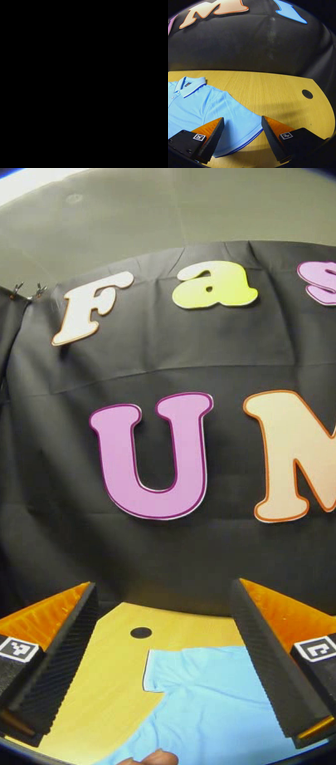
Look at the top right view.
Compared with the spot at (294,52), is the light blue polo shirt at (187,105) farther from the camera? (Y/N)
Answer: N
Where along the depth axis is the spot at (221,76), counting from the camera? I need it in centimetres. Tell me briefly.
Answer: In camera coordinates, the spot at (221,76) has a depth of 29.8 centimetres.
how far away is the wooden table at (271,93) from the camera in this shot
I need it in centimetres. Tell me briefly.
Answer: From the viewpoint of this photo, the wooden table at (271,93) is 22.3 centimetres away.
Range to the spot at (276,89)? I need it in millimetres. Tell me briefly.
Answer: The z-distance from the camera to the spot at (276,89) is 242 millimetres.
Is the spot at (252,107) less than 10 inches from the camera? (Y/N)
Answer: Y
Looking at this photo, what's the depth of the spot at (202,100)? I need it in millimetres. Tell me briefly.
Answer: Along the camera's viewing axis, the spot at (202,100) is 185 millimetres out.
